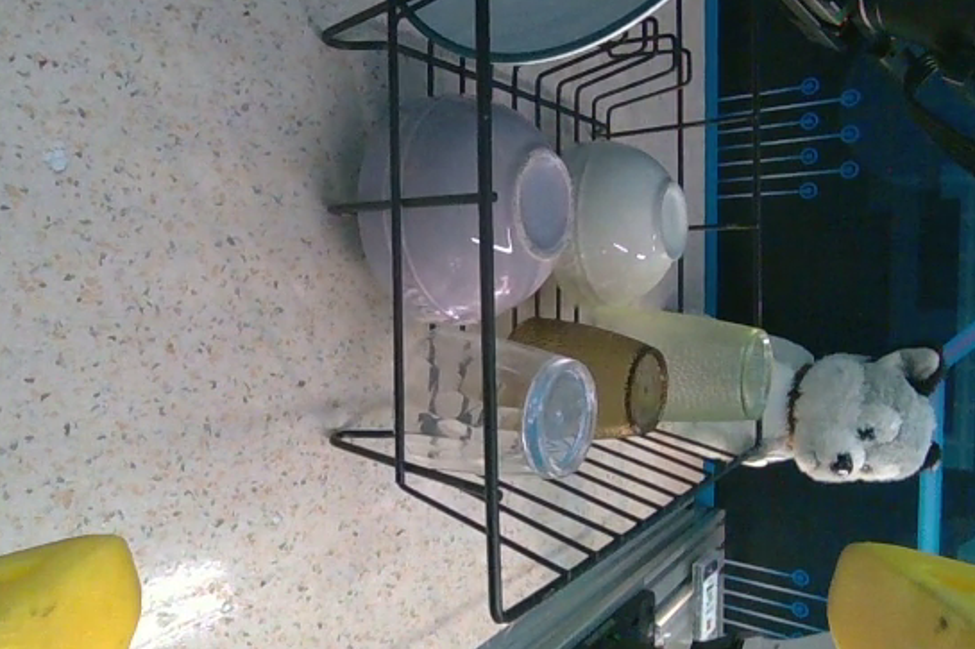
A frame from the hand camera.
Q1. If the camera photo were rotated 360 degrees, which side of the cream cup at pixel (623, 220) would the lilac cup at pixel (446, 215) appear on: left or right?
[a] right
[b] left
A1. b

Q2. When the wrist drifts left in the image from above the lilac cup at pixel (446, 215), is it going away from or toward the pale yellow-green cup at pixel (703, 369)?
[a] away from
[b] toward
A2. a

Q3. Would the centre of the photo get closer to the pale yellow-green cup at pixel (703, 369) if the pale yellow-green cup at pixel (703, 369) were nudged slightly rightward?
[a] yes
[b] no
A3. b

